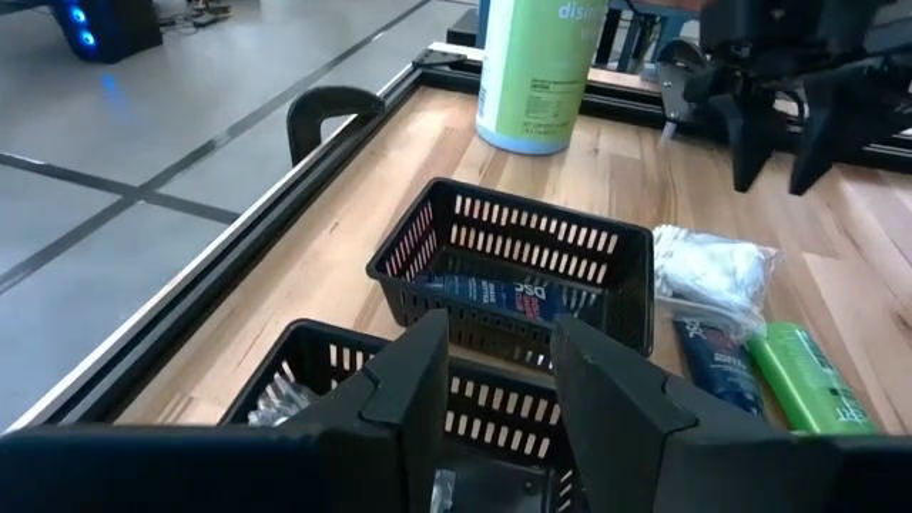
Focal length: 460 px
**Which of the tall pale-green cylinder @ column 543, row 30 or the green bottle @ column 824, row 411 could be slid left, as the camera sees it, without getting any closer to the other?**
the tall pale-green cylinder

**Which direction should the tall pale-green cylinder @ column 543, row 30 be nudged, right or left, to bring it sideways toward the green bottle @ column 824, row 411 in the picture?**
right

